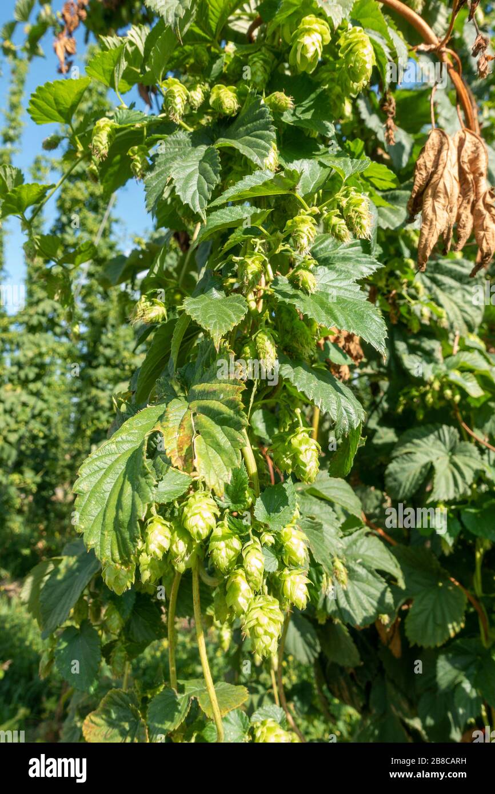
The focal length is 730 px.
Is distance camera to the green leaf located at (x=117, y=489) smaller than 900mm? (Y/N)
Y
Next: depth of the spot at pixel (x=144, y=622) minus depth of the green hop cone located at (x=356, y=59).
about 99mm
How far away does the spot at pixel (x=257, y=71) sit from the point where this was shot?
about 596mm
Camera distance of the spot at pixel (x=218, y=445)?
about 466mm
Can you estimate how far the green hop cone located at (x=356, y=59) is from the spot at pixel (x=218, y=445)?
about 308mm
From this vantage point, how far off is the spot at pixel (x=131, y=485)?
about 467mm
